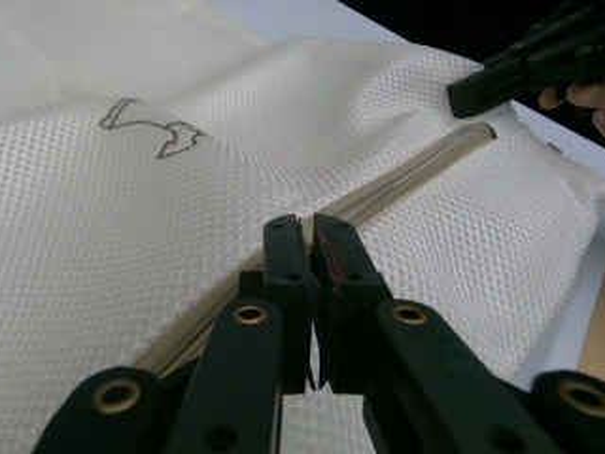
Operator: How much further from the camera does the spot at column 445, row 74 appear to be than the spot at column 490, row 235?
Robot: 0.066 m.
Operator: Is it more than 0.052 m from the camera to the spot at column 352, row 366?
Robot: Yes.
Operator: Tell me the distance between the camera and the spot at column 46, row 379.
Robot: 0.152 m.
